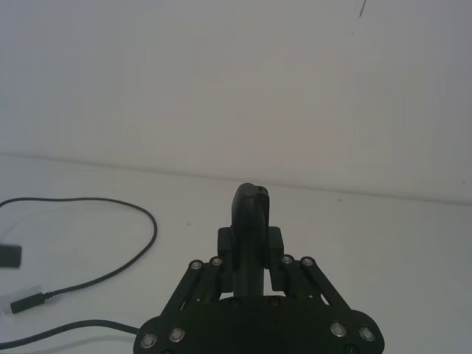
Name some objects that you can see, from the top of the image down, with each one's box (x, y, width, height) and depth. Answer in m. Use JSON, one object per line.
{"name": "black USB cable", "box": [0, 197, 158, 153], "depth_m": 0.300}
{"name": "black plastic part", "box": [0, 245, 22, 23], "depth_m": 0.377}
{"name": "black plastic part", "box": [10, 293, 36, 20], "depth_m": 0.298}

